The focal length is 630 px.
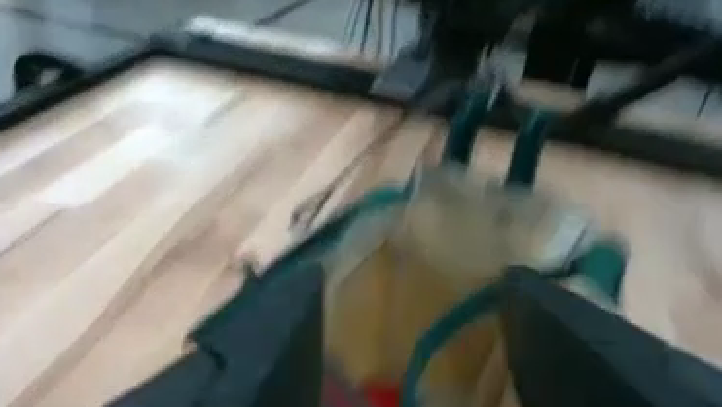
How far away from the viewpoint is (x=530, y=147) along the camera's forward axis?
0.889 feet

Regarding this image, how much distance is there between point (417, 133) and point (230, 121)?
0.635 ft

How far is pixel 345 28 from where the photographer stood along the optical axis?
379.0 cm

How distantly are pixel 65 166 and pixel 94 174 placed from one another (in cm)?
3.0

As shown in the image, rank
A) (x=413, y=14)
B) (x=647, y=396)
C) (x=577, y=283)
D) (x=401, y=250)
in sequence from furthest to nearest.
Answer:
(x=413, y=14) > (x=401, y=250) > (x=577, y=283) > (x=647, y=396)

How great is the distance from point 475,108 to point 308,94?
463mm

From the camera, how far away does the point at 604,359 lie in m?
0.071

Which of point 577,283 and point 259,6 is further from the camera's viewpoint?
point 259,6

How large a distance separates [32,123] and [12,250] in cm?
20.4

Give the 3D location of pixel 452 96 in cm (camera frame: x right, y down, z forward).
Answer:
(10.1, -11.9, 69.5)

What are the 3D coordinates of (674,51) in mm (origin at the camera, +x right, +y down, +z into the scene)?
(425, -206, 845)

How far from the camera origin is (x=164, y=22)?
11.634 ft

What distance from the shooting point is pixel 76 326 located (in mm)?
378

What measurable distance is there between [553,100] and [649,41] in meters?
0.216

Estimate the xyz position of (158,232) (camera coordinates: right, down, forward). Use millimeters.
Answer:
(-150, 21, 467)

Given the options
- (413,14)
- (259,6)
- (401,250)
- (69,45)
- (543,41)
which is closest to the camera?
(401,250)

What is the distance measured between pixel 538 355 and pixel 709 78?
0.879m

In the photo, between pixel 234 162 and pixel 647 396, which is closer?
pixel 647 396

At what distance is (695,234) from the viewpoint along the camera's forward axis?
547 mm

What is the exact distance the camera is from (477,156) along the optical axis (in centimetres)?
63.2

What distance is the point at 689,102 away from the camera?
0.819m

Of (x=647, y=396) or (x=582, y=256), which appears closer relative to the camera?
(x=647, y=396)

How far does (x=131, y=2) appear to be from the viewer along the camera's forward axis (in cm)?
373.8
